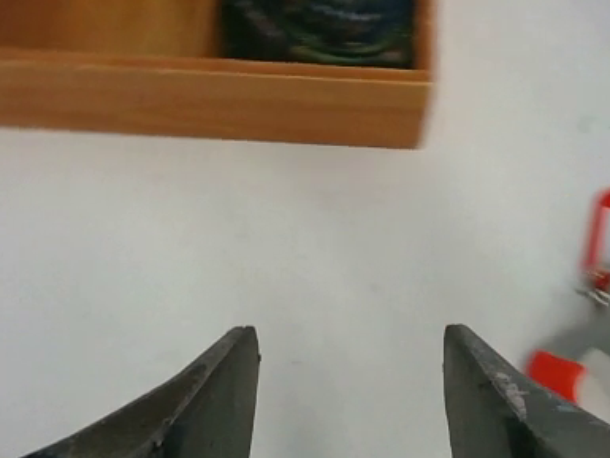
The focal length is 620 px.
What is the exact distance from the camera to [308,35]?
238mm

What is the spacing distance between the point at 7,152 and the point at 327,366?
0.17 meters

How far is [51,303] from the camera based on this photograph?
0.829 ft

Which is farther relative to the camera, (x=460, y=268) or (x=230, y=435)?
(x=460, y=268)

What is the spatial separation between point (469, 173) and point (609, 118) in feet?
0.24

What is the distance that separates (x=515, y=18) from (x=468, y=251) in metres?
0.12

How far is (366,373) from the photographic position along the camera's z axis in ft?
0.77

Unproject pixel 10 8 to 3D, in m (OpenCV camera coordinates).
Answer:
(-0.117, -0.088, 0.261)

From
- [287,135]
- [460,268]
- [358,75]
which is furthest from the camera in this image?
[287,135]

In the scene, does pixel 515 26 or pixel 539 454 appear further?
pixel 515 26

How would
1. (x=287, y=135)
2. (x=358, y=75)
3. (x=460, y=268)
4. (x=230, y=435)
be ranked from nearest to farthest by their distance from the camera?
(x=230, y=435) < (x=358, y=75) < (x=460, y=268) < (x=287, y=135)

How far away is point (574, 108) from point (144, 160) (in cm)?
19.3

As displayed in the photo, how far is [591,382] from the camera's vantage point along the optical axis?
0.23 m

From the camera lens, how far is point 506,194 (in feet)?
0.85

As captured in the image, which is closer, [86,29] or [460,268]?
[460,268]

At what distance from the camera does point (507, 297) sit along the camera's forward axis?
24.3 cm

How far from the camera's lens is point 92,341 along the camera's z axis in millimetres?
246

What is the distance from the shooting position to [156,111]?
262mm

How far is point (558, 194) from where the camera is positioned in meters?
0.26

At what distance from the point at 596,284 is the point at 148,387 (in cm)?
18.1

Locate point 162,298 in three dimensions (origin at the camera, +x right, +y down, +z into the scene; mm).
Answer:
(-56, 28, 251)

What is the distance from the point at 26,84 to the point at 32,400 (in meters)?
0.12

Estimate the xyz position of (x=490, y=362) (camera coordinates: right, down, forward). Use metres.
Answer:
(0.035, 0.025, 0.112)
